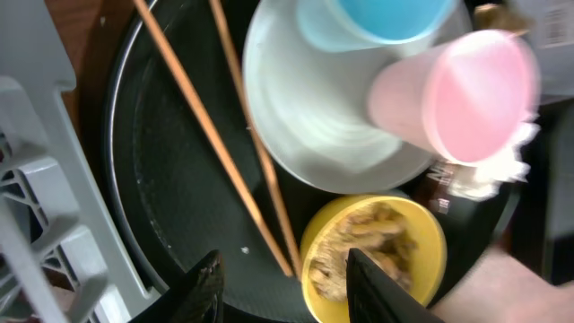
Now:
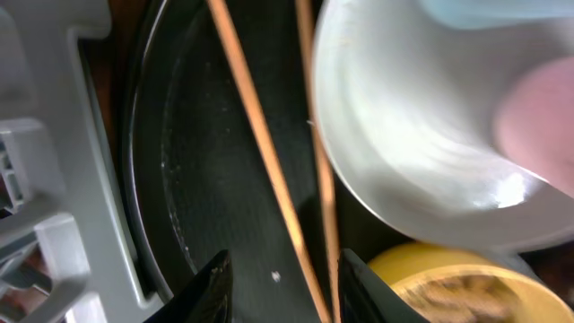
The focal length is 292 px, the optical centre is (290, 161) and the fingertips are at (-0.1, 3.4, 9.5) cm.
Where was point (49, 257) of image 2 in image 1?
[73, 264]
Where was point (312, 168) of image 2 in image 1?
[256, 161]
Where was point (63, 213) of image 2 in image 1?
[80, 226]
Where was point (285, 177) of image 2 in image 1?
[238, 171]
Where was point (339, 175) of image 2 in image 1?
[277, 160]
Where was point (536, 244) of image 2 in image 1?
[406, 179]
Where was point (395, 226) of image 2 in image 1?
[323, 188]
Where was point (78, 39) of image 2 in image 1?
[61, 93]
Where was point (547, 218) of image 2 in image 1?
[409, 162]
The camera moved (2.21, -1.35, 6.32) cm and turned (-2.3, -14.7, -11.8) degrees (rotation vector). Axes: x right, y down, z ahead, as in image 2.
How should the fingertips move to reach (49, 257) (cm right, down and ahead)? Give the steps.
In image 1: (73, 264)
Lens distortion: small
Without the rotation = (73, 264) rotated by (2.3, 14.7, 11.8) degrees = (161, 205)
Parallax in x = 161 - 49 = 112 px
Pixels from centre = 161 - 290 = -129 px
Depth = (focal length × move right - pixels from centre × move ahead) / parallax = (292 × 2.21 - (-129) × 6.32) / 112 = (645.32 - (-815.28)) / 112 = 1460.6 / 112 = 13.0 cm
Right of the camera ≈ -10.9 cm
Down from the camera ≈ 4.3 cm
Offset = (right, down, depth) - fingertips = (-10.9, 4.3, 13.0) - (-0.1, 3.4, 9.5) = (-10.8, 0.9, 3.5) cm
Between the fingers? no
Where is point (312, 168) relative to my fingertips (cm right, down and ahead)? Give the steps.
In image 1: (256, 161)
Lens distortion: small
Without the rotation = (256, 161) rotated by (2.3, 14.7, 11.8) degrees = (333, 150)
Parallax in x = 333 - 312 = 21 px
Pixels from centre = 333 - 290 = 43 px
Depth = (focal length × move right - pixels from centre × move ahead) / parallax = (292 × 2.21 - 43 × 6.32) / 21 = (645.32 - 271.76) / 21 = 373.56 / 21 = 17.8 cm
Right of the camera = (x - centre x) × depth / focal length = (312 - 290) × 17.8 / 292 = 1.3 cm
Down from the camera = (y - centre y) × depth / focal length = (168 - 161) × 17.8 / 292 = 0.4 cm
Offset = (right, down, depth) - fingertips = (1.3, 0.4, 17.8) - (-0.1, 3.4, 9.5) = (1.4, -3.0, 8.3) cm
Between the fingers? no
